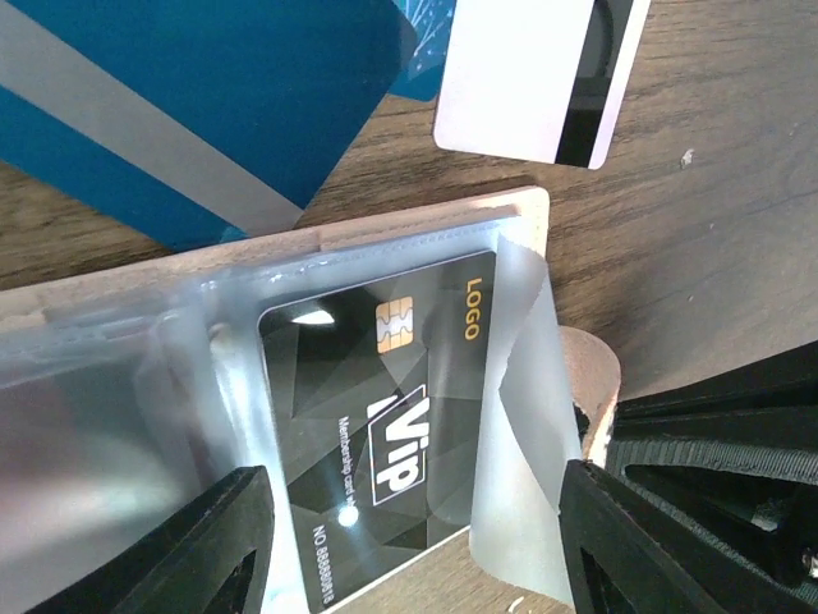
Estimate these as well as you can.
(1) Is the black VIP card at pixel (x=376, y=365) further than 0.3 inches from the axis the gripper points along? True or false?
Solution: true
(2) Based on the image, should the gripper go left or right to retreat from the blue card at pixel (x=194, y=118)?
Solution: right
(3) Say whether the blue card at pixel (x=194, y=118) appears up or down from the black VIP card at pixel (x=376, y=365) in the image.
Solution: up
